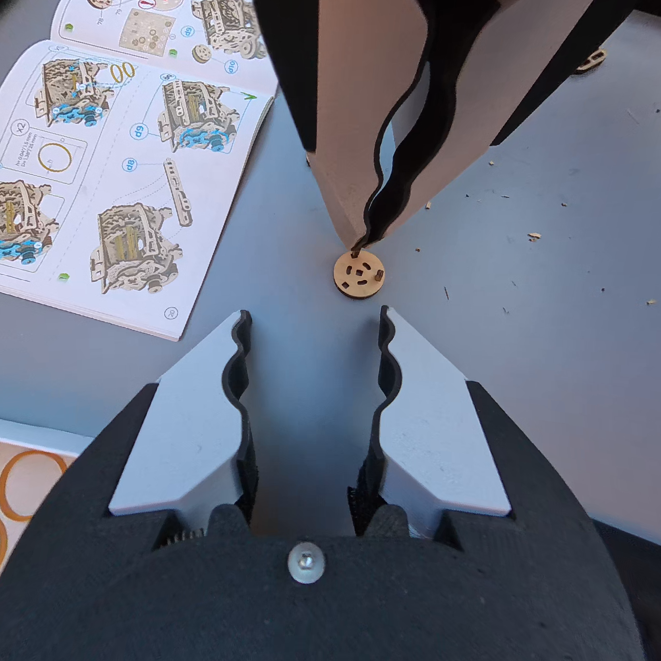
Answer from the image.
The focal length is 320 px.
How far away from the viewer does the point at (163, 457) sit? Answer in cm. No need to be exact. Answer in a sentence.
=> The camera sees the point at (163, 457) at a depth of 7 cm.
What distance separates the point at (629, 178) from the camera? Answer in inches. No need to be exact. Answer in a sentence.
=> The point at (629, 178) is at a depth of 8 in.
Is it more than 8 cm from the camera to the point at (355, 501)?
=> yep
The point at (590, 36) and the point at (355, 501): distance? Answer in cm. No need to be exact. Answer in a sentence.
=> The vector from the point at (590, 36) to the point at (355, 501) has a length of 16 cm.
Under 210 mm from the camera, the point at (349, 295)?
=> yep
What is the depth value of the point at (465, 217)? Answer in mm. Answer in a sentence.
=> The point at (465, 217) has a depth from the camera of 180 mm.
